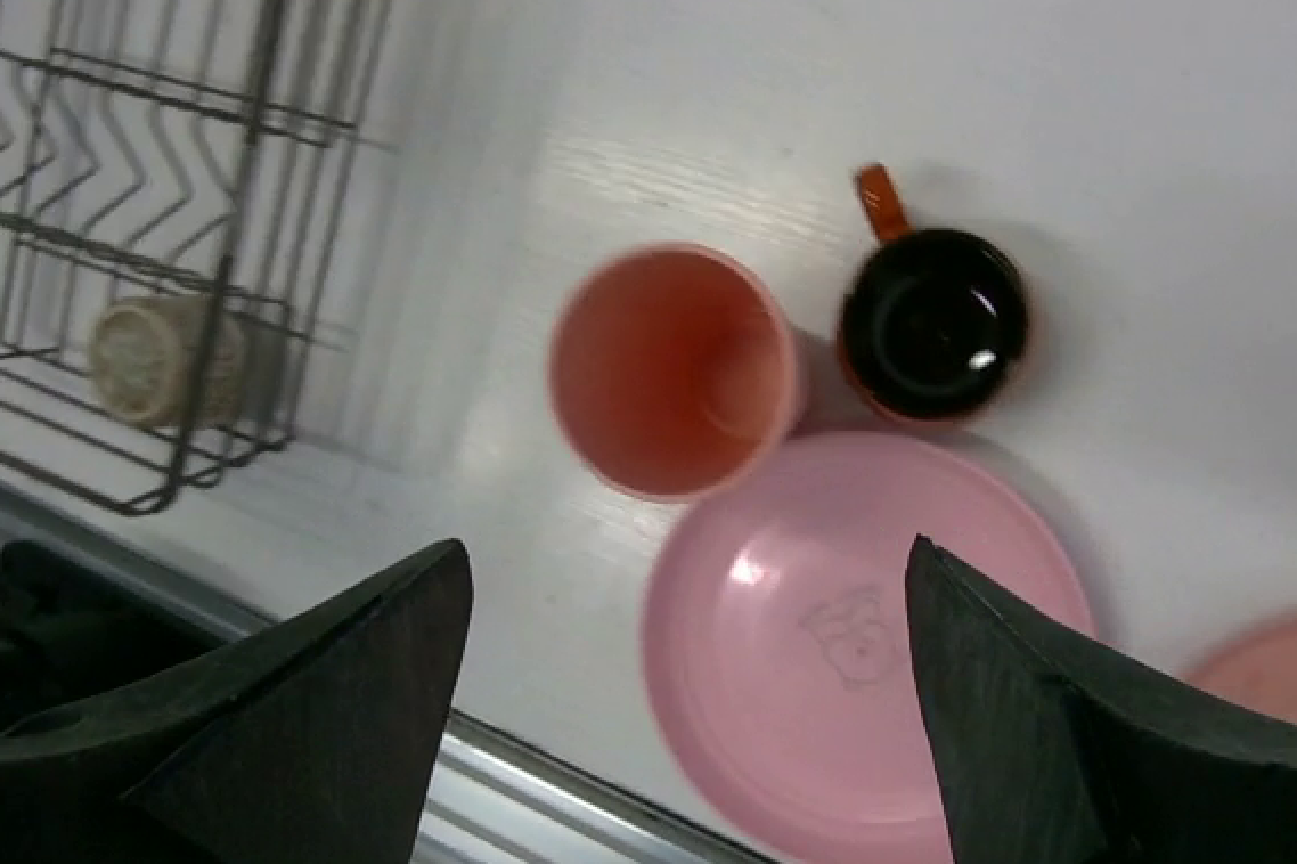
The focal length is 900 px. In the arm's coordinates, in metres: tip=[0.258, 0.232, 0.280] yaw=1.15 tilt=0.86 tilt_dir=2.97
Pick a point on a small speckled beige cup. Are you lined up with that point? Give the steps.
Small speckled beige cup: at (142, 345)
Spot straight below the gripper: (872, 466)
Error right in the image ≈ -0.358 m
Error up in the image ≈ 0.059 m
Image right, in the arm's axes = (cos(yaw), sin(yaw)) = (cos(1.15), sin(1.15)) = (0.408, 0.913)
Image up, in the arm's axes = (-sin(yaw), cos(yaw)) = (-0.913, 0.408)
Move = error right × image right + error up × image up = -0.358 × (0.408, 0.913) + 0.059 × (-0.913, 0.408) = (-0.200, -0.303) m
New position = tip + move = (0.258, 0.232) + (-0.200, -0.303) = (0.058, -0.071) m
Length of the move = √((-0.200)² + (-0.303)²) = 0.363 m
Lined up (within 0.02 m)? 0.363 ≥ 0.02, so no
